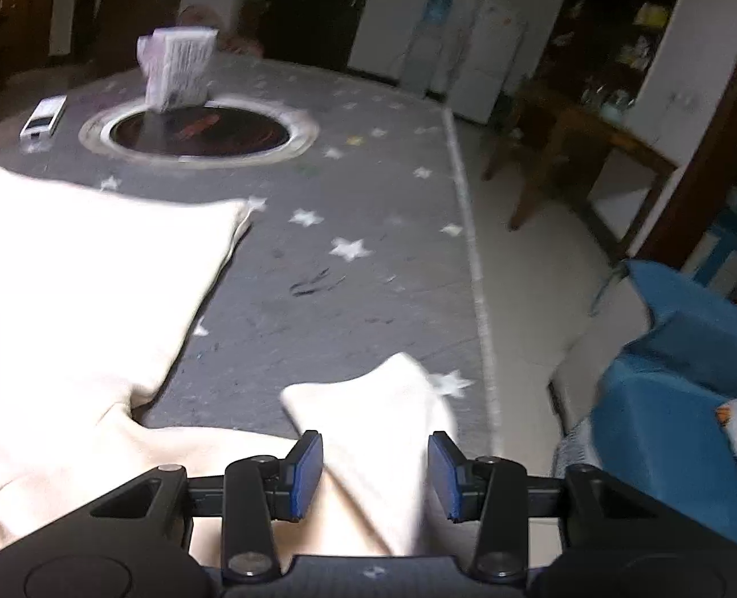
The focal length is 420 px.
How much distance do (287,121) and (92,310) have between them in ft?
1.439

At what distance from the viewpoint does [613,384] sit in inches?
33.66

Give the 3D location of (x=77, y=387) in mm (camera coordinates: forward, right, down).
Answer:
(162, -137, 38)

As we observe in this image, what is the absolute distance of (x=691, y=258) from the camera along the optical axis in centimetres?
210.1

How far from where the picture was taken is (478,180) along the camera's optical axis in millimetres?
2662

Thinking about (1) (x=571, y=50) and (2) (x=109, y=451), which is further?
(1) (x=571, y=50)

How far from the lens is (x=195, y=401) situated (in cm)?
18.8

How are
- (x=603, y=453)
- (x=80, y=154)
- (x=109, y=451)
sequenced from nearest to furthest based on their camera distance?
1. (x=109, y=451)
2. (x=80, y=154)
3. (x=603, y=453)

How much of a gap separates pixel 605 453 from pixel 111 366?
952mm

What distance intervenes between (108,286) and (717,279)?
3253mm

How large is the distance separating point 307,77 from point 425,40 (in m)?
3.954

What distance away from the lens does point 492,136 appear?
3828mm

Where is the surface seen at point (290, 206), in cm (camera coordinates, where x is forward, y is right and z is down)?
(35.8, -6.7, -8.1)

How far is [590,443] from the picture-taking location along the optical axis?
863 millimetres

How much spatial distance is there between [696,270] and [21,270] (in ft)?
10.096

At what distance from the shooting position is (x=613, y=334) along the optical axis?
38.04 inches

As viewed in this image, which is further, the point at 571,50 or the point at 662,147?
the point at 571,50

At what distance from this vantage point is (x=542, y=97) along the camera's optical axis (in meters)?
1.989

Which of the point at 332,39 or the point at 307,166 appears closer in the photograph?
the point at 307,166

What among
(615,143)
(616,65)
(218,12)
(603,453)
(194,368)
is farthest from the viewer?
(218,12)

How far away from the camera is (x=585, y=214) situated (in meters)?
2.671

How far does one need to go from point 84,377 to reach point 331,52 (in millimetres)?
4874

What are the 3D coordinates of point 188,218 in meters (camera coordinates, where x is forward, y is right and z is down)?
(0.288, -0.131, -0.061)
